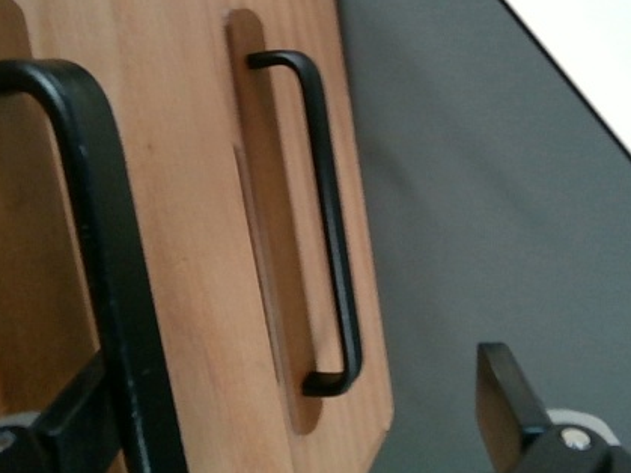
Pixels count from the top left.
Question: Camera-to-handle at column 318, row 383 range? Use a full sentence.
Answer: The z-distance from the camera to the handle at column 318, row 383 is 28.5cm.

